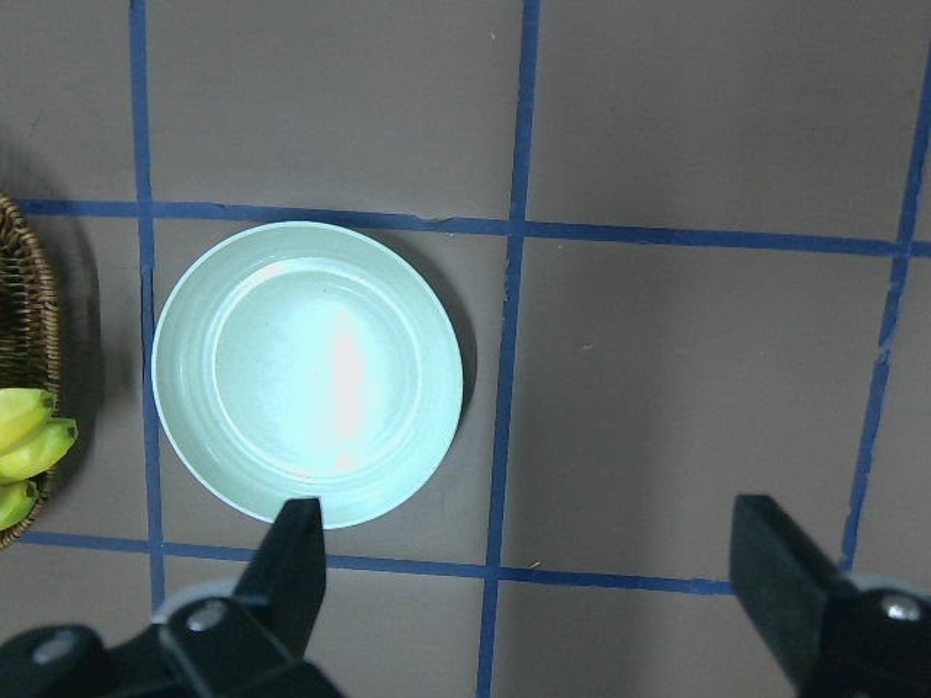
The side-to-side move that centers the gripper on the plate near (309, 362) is 5.0 inches left.
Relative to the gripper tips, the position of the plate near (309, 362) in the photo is higher.
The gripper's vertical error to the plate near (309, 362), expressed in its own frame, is 1.2 inches down.
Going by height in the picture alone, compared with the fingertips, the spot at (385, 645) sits lower.
